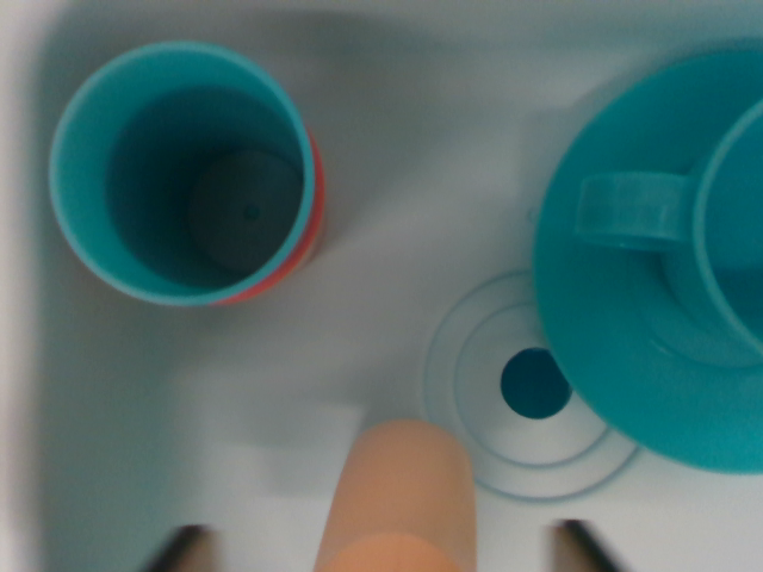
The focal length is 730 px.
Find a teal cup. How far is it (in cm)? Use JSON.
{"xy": [185, 173], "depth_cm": 15.9}
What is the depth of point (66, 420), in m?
0.13
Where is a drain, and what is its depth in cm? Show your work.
Position in the image: (535, 383)
Edge pixels: (514, 356), (551, 416)
Size in pixels = sqrt((551 - 514)^2 + (416 - 356)^2) = 70 px
Real size ≈ 1.8 cm
Distance from the camera = focal length * real size / size in pixels = 730 * 1.8 / 70 = 18.8 cm
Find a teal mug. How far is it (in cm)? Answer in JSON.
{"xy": [727, 227], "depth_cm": 17.8}
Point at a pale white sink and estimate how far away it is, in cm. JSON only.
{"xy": [394, 155], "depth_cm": 18.2}
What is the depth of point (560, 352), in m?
0.18
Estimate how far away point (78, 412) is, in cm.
13.7
